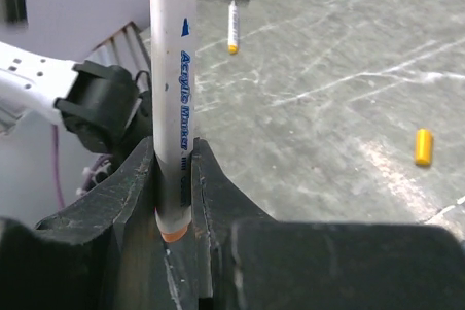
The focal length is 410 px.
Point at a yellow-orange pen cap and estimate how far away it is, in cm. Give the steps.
Location: (424, 137)
Edges: (423, 129), (423, 166)
Size in the image = 166 - 129 = 37 px
Physical size ≈ 3.4 cm
Depth = focal length · physical size / size in the image = 410 · 3.4 / 37 = 37.7 cm
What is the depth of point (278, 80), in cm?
49.9
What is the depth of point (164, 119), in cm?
11.8
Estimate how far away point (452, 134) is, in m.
0.361
